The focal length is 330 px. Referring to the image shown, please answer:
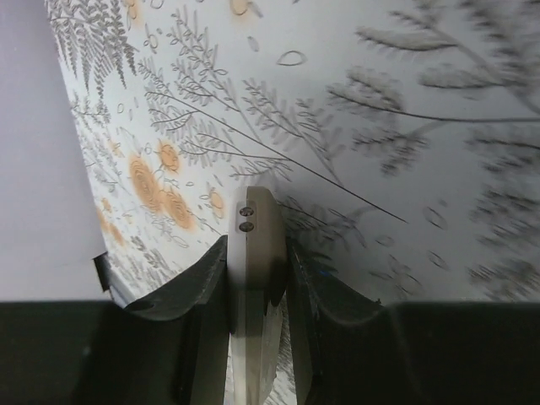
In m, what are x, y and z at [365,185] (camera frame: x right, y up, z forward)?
(0.035, 0.007, 0.113)

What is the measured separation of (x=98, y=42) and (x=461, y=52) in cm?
20.9

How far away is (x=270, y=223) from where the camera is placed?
116 millimetres

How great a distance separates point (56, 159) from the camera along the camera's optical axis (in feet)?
1.090

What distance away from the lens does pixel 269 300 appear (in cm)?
11.7

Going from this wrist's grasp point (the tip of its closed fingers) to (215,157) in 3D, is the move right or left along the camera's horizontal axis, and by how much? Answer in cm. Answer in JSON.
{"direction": "left", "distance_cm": 2.3}

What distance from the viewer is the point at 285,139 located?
13.0 centimetres

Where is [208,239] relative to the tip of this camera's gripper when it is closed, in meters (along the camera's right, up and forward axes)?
(-0.033, -0.003, 0.061)

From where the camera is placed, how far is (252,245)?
11.1 centimetres

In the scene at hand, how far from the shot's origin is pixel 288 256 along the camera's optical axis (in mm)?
127

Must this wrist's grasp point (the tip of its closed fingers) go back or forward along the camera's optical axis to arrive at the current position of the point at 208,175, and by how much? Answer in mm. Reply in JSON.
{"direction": "forward", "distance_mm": 31}

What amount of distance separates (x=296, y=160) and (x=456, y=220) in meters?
0.060

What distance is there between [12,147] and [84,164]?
0.070 m

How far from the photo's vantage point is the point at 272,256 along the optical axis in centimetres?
11.1

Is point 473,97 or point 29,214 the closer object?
point 473,97

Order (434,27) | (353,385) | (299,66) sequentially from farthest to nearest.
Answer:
(299,66) → (434,27) → (353,385)

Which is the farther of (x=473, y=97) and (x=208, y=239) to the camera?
(x=208, y=239)

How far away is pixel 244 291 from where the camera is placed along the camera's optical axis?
110 millimetres

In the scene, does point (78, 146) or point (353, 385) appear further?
point (78, 146)

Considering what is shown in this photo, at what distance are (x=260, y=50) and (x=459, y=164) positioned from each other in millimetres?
78

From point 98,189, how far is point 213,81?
9.70 inches

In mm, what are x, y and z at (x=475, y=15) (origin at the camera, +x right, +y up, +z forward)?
(48, 43, 74)

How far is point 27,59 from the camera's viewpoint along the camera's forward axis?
270 mm

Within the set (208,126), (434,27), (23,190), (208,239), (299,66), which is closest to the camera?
(434,27)

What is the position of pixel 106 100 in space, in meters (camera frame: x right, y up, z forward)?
(-0.111, 0.074, 0.233)

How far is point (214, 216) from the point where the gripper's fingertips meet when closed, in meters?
0.053

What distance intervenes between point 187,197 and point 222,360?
4.60 inches
